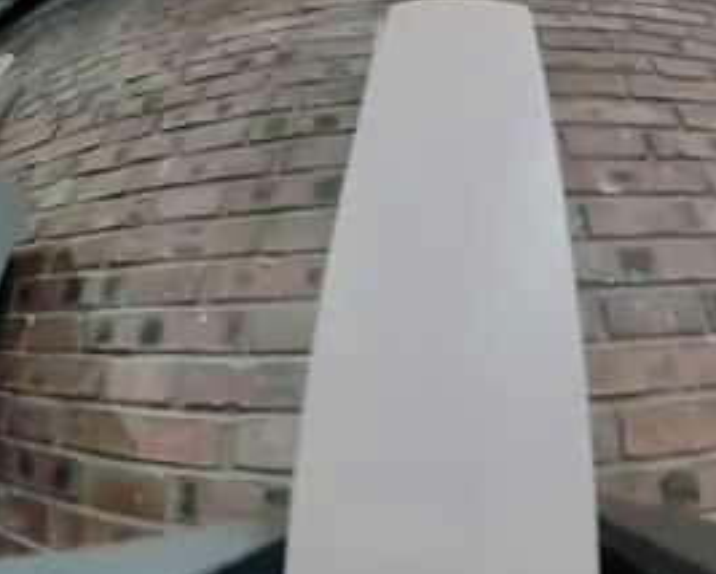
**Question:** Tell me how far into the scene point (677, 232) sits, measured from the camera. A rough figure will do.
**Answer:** 37 cm

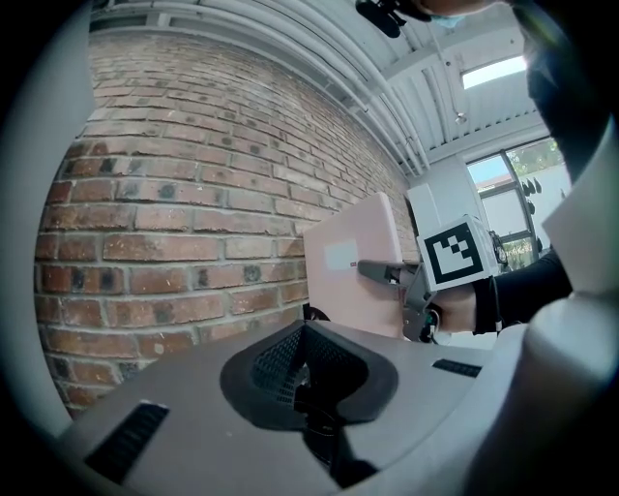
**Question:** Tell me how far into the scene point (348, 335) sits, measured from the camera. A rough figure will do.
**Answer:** 8 cm

